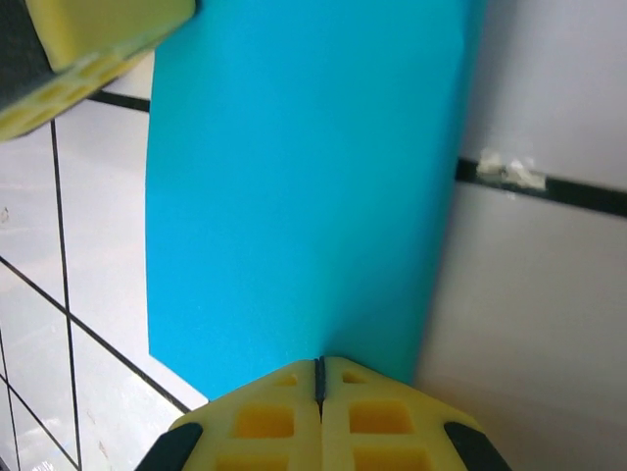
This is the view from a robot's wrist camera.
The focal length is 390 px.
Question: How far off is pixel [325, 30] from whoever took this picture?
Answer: About 0.08 m

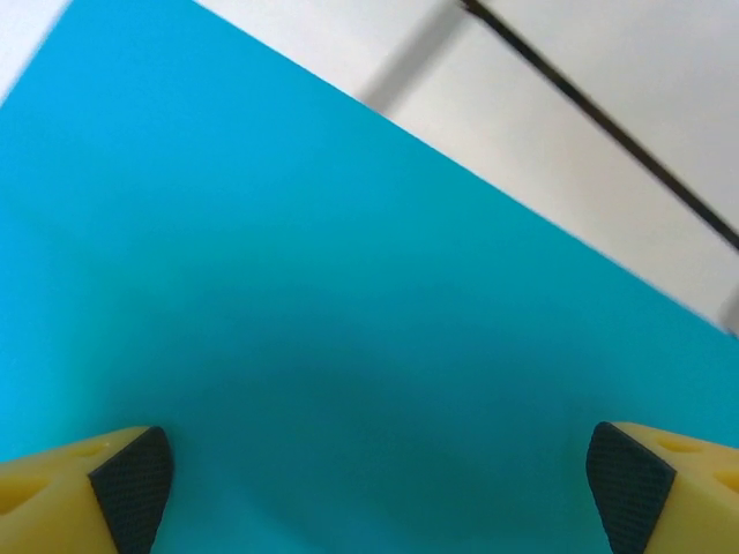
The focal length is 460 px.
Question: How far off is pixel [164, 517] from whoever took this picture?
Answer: About 0.10 m

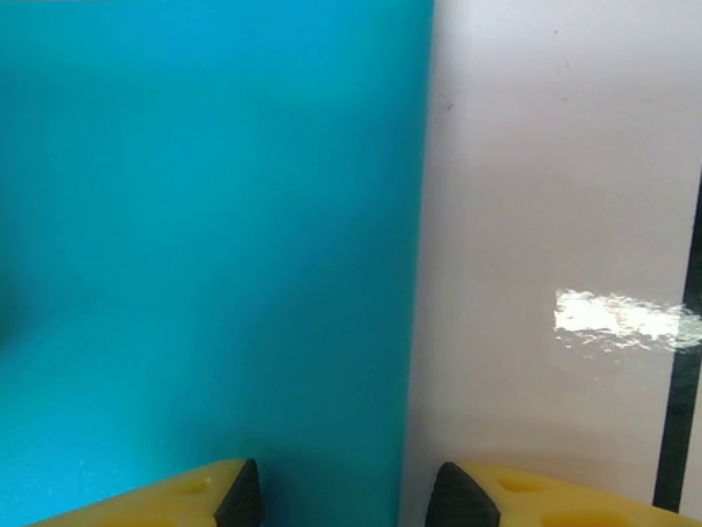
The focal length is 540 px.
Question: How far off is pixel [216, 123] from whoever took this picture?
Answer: About 0.09 m

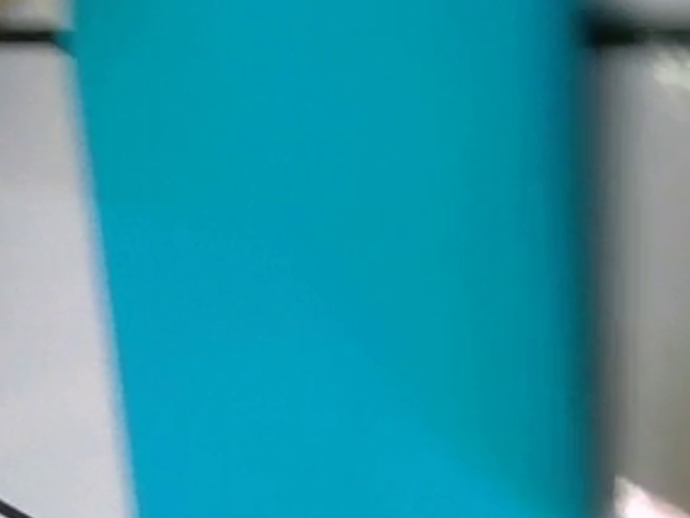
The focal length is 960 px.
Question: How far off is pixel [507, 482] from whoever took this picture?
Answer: About 0.11 m

